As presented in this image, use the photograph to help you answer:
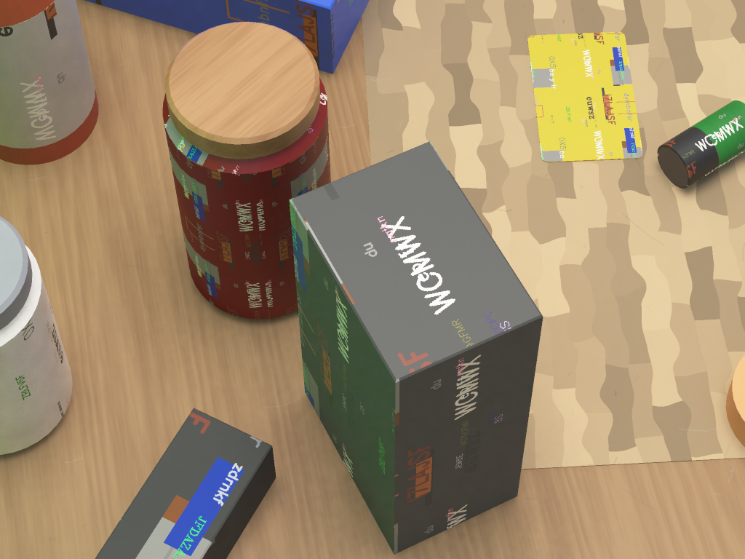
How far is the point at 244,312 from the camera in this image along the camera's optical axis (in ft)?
2.960

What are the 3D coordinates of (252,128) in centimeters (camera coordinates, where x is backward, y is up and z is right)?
(-78.7, 6.6, -5.2)

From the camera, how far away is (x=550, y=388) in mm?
891

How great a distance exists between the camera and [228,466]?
0.831m

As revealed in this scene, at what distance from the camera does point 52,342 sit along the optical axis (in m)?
0.836

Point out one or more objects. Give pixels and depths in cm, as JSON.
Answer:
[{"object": "card", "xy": [584, 97], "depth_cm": 98.3}, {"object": "jar", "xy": [244, 159], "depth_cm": 79.8}]

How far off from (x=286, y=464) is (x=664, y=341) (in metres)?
0.199

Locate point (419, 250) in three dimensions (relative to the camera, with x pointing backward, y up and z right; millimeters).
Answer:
(-733, 12, 19)

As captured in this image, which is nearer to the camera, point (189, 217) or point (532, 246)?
point (189, 217)

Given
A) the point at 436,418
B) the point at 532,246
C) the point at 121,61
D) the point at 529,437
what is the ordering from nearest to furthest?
the point at 436,418 → the point at 529,437 → the point at 532,246 → the point at 121,61

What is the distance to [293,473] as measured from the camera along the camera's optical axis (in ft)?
2.849

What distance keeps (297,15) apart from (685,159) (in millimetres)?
217

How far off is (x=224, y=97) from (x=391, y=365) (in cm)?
16.3

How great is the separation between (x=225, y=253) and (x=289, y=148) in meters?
0.080

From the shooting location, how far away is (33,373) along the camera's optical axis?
2.714 feet

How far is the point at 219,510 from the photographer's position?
0.820 metres

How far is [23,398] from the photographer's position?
835mm

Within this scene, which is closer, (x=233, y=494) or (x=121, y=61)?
(x=233, y=494)
